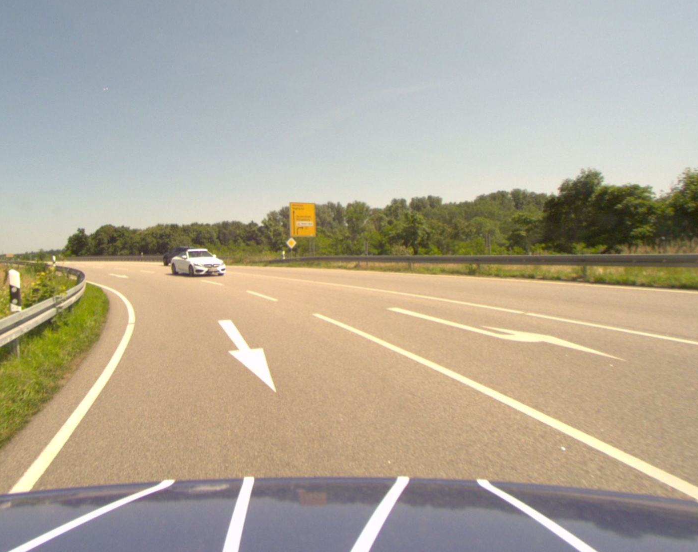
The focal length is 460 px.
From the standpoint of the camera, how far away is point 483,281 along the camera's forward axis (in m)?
16.9

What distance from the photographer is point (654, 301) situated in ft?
37.4

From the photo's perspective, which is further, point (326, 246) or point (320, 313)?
point (326, 246)

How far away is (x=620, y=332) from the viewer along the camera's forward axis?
825 cm

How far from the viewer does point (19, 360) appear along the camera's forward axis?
5314 mm

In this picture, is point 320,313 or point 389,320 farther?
point 320,313

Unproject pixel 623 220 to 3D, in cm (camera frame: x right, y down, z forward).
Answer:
(1576, -348, 3161)

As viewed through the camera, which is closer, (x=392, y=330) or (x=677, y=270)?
(x=392, y=330)

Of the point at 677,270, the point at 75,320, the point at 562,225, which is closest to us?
the point at 75,320

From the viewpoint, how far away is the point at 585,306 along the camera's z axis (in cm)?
1096

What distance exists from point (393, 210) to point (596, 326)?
4029 cm

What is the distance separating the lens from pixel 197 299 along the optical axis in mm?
13727

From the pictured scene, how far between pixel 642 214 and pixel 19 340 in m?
35.1

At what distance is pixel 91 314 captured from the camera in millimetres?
9551

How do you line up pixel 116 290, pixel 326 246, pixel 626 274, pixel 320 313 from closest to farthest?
pixel 320 313 < pixel 626 274 < pixel 116 290 < pixel 326 246

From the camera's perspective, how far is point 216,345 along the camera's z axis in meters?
7.42

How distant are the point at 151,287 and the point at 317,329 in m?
11.8

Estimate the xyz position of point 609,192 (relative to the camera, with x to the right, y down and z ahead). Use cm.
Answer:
(1554, -534, 3258)

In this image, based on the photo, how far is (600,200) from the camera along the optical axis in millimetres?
33022

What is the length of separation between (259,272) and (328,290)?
1104 cm

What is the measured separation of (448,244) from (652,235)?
1434 centimetres

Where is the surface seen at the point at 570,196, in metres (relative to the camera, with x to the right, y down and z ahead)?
(14.66, -5.64, 35.74)

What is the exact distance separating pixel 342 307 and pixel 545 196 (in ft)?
96.2
